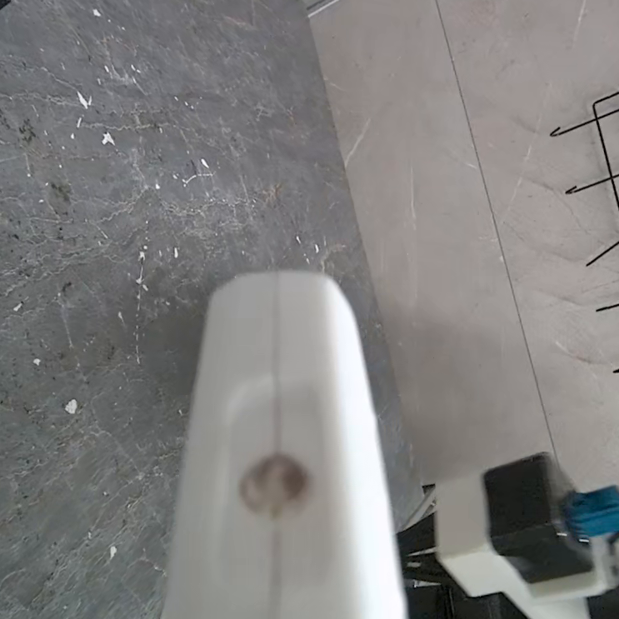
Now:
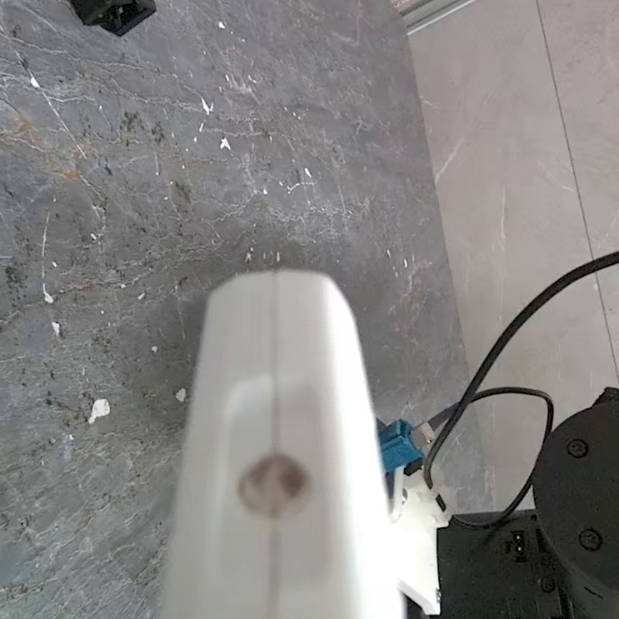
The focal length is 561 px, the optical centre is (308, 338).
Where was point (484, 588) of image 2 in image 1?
moved
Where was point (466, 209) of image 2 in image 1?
[376, 190]
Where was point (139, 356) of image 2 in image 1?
[19, 371]
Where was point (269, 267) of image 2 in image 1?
[167, 264]
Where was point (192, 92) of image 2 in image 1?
[66, 86]
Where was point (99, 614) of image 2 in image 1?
out of view
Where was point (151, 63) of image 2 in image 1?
[14, 57]
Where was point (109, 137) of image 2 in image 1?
out of view
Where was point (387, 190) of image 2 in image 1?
[293, 176]
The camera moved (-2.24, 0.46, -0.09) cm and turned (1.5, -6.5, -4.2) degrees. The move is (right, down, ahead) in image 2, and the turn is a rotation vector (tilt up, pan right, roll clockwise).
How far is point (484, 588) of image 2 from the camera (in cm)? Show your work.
Same point in image 1: it moved, so can't triangulate
Estimated depth ≈ 24.0 cm
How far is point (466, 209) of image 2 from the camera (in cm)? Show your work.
Same point in image 1: (376, 190)
Lens distortion: small, but non-square pixels can throw off triangulation
Estimated depth ≈ 84.3 cm
